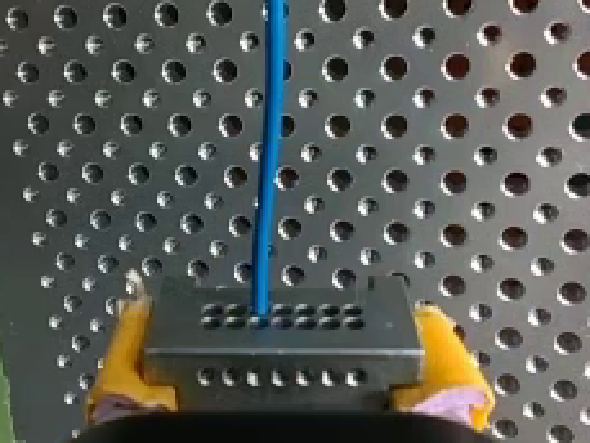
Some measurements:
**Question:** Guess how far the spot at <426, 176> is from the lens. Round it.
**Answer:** 27 centimeters.

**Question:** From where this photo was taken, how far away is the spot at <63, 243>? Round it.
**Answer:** 32 centimeters.

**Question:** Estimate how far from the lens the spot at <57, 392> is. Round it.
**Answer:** 36 centimeters.

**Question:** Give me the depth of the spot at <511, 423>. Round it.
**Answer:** 31 centimeters.

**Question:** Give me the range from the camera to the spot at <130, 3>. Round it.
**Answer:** 27 centimeters.

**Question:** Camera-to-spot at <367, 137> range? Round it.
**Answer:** 27 centimeters.

